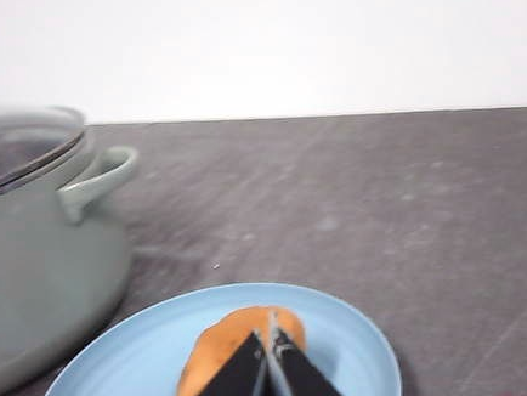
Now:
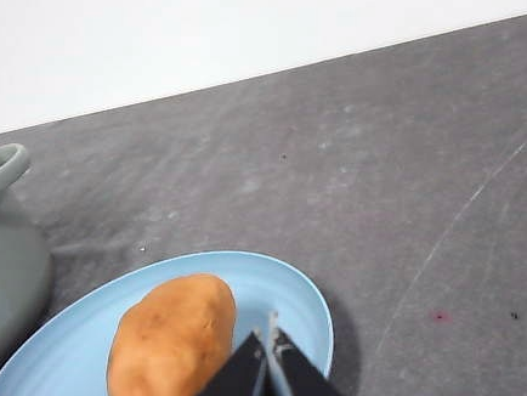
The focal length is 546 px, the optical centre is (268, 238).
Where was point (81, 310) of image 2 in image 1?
[154, 315]
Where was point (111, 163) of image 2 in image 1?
[195, 174]
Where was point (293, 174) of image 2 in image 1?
[372, 220]
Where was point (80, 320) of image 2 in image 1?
[151, 324]
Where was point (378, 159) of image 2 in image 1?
[462, 223]
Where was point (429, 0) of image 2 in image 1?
out of view
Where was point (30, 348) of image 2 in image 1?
[103, 342]
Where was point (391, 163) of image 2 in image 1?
[475, 229]
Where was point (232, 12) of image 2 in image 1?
[336, 50]
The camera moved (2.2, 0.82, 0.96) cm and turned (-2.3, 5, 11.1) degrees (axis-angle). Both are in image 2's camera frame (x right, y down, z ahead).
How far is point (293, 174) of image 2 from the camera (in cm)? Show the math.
Match in image 1: (372, 220)
Lens distortion: small
With the camera's turn undone = (372, 220) rotated by (2.3, -5, -11.1) degrees = (316, 184)
Parallax in x = 316 - 293 = 23 px
Pixels from centre = 316 - 268 = 48 px
Depth = (focal length × move right - pixels from centre × move ahead) / parallax = (546 × 2.2 - 48 × 0.96) / 23 = (1201.2 - 46.08) / 23 = 1155.12 / 23 = 50.2 cm
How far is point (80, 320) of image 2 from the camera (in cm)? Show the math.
Match in image 1: (151, 324)
Lens distortion: small
With the camera's turn undone = (151, 324) rotated by (2.3, -5, -11.1) degrees = (118, 329)
Parallax in x = 118 - 80 = 38 px
Pixels from centre = 118 - 268 = -150 px
Depth = (focal length × move right - pixels from centre × move ahead) / parallax = (546 × 2.2 - (-150) × 0.96) / 38 = (1201.2 - (-144)) / 38 = 1345.2 / 38 = 35.4 cm
